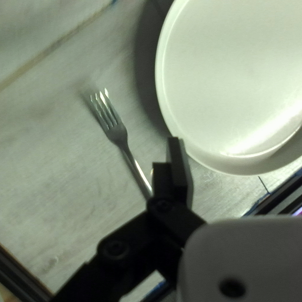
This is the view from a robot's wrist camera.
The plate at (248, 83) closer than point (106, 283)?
No

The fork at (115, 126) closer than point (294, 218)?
No

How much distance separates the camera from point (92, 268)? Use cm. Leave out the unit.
9.2

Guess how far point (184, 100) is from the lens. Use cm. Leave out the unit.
34.6

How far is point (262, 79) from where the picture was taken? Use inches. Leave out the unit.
14.5

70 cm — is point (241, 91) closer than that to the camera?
Yes

